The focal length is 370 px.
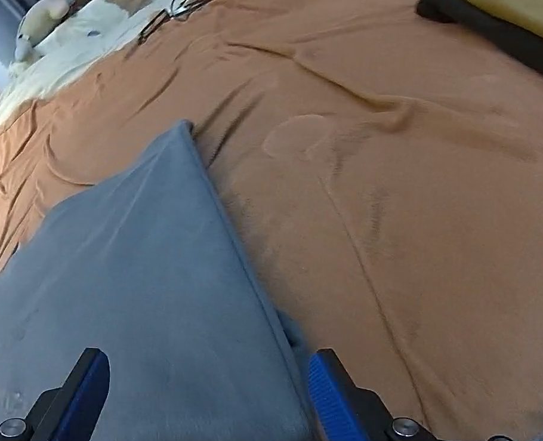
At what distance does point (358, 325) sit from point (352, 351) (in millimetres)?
15

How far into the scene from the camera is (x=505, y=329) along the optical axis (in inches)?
6.77

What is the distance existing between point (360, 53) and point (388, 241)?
0.829 feet

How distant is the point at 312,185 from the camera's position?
0.941ft

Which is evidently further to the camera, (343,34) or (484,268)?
(343,34)

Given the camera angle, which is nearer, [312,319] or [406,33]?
[312,319]

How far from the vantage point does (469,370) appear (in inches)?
6.62

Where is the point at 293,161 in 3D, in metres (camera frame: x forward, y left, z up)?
(0.315, -0.019, 0.049)

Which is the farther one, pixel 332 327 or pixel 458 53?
pixel 458 53

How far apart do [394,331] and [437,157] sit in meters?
0.133

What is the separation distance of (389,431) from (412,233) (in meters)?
0.170

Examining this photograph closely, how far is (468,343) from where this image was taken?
176 mm

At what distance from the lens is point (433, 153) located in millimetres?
260

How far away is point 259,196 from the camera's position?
11.91 inches

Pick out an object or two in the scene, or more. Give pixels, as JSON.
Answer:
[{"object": "grey garment", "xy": [130, 310]}]

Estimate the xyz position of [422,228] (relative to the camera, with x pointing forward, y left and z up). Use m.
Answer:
(0.226, -0.095, -0.003)

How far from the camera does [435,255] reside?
0.211m

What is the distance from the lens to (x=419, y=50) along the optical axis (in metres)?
0.350
